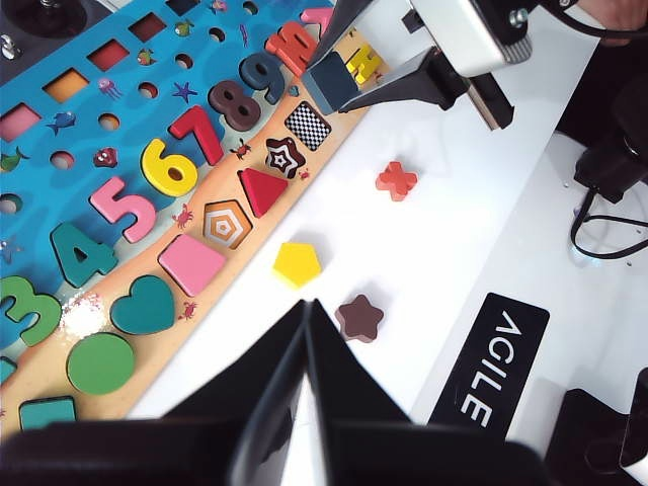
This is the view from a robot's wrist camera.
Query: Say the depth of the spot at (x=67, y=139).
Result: 0.342m
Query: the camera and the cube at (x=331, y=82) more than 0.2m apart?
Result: yep
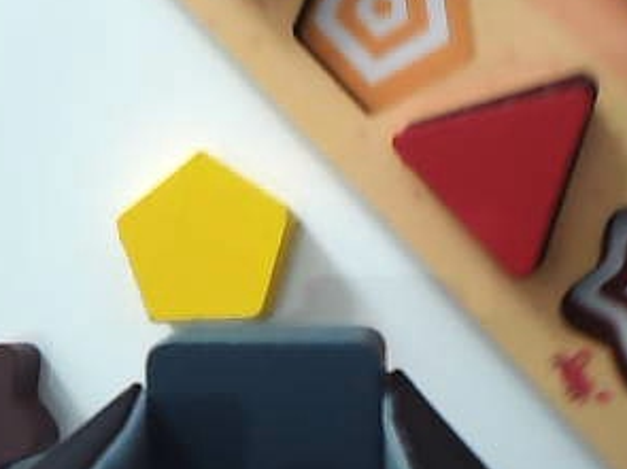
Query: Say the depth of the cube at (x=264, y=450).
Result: 0.114m
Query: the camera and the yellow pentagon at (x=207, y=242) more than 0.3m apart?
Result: nope
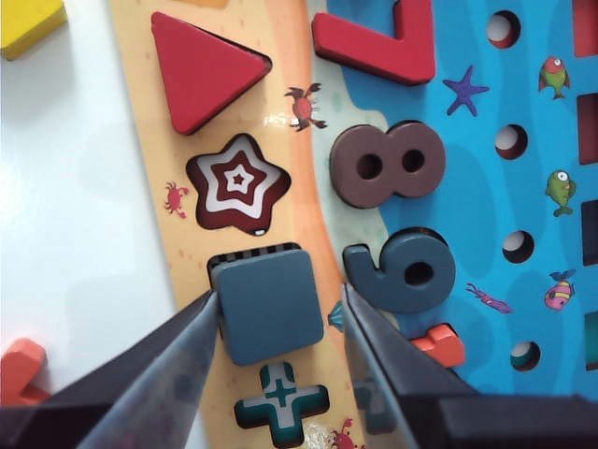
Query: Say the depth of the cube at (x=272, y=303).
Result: 0.132m
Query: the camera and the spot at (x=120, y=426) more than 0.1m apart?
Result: nope
